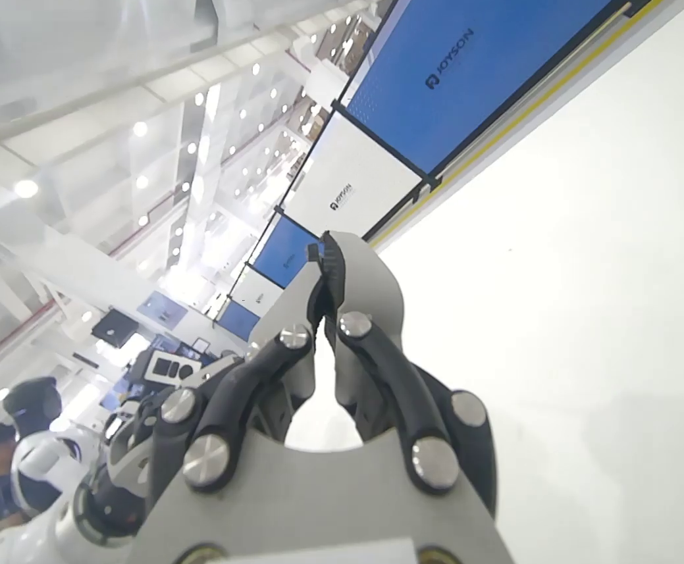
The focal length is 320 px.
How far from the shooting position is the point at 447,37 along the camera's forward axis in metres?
1.784

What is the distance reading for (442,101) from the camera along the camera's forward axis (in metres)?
2.050

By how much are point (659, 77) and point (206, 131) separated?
8631 mm

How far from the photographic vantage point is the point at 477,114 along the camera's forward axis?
206.2 centimetres

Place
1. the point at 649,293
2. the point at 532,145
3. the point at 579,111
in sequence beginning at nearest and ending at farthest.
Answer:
the point at 649,293 → the point at 579,111 → the point at 532,145

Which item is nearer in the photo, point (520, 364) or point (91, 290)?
point (520, 364)

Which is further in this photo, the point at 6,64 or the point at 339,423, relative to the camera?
the point at 6,64

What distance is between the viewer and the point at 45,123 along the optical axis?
4.648 m

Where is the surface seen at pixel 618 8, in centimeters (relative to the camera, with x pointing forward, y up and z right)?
(150.0, 144.4, 145.7)

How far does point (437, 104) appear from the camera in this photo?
2.074 m

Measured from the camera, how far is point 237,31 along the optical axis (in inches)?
274.84

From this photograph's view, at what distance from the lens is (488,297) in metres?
0.300

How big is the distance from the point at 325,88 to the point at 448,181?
7893mm

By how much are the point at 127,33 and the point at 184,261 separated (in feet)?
15.703

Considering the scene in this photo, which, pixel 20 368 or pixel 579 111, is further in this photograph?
pixel 20 368

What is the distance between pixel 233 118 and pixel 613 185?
915.3 centimetres

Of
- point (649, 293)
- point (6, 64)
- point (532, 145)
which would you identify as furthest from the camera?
point (6, 64)

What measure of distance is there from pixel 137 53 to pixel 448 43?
697.2cm

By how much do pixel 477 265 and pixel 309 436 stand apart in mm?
332

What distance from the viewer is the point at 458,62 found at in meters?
1.861

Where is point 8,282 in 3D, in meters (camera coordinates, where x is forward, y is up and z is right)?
(5.063, -0.006, -6.059)

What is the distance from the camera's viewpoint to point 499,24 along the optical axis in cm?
167.8

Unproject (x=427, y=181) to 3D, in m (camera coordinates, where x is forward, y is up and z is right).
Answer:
(2.529, 0.877, 0.746)
